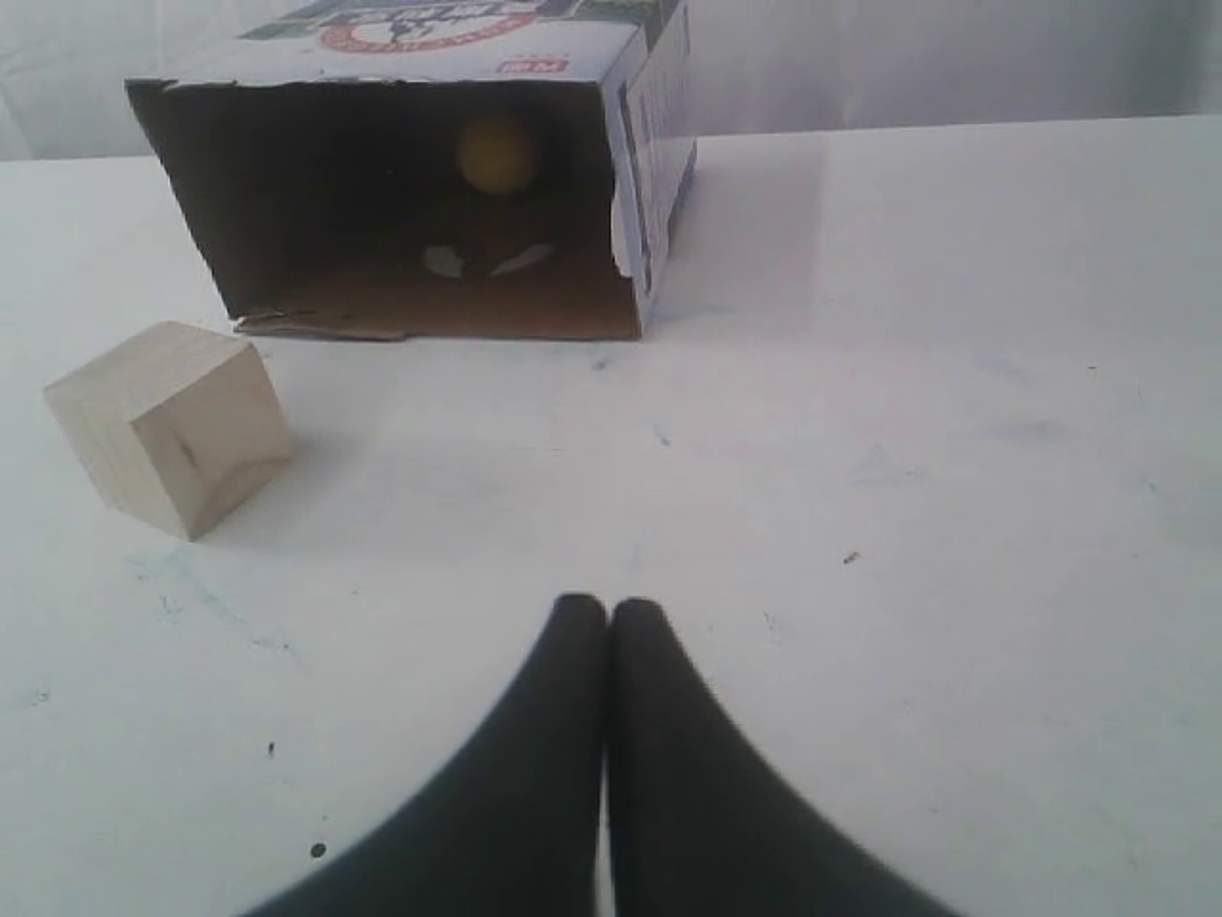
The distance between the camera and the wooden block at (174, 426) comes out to fifteen inches.
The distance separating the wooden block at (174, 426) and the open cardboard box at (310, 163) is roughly ten inches.
